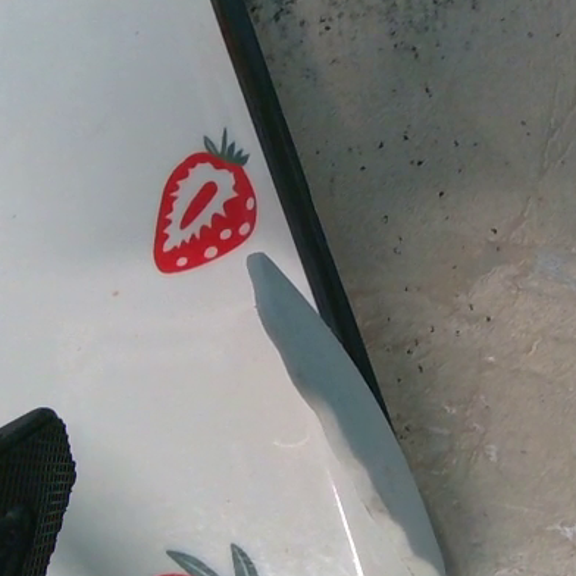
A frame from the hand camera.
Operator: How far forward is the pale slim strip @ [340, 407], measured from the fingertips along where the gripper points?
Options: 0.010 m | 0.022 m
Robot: 0.022 m
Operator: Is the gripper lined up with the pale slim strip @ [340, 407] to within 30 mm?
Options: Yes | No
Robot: Yes
